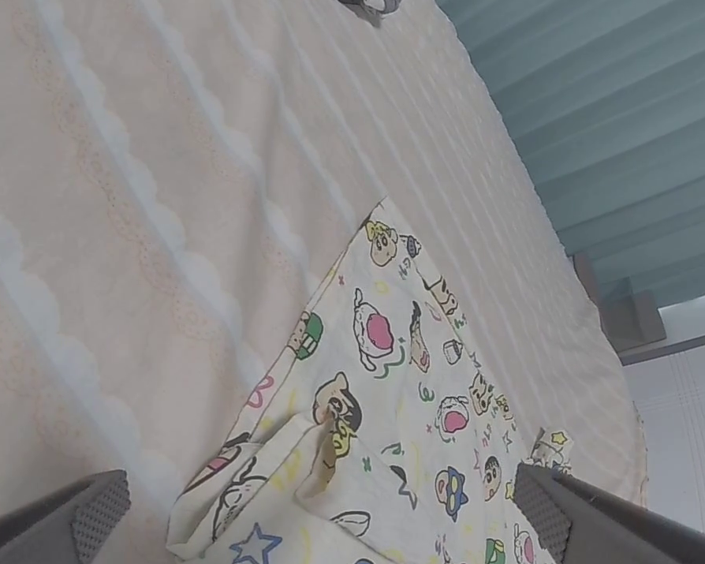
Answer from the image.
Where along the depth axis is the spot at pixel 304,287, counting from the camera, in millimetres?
257 mm.
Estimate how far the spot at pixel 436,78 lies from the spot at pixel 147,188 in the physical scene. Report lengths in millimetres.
660 mm.
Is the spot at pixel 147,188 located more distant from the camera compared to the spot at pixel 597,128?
Nope.
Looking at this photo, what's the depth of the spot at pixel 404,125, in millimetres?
488 mm.
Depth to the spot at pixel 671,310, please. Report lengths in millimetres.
1486 mm.
